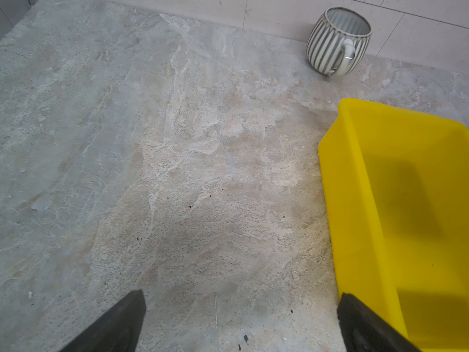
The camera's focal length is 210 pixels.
1. Is a small leftward camera yaw a good way to centre the yellow bin at column 432, row 259?
no
2. If the frame stays fixed, which way must the picture move to put the striped grey cup in the centre, left or right?
left
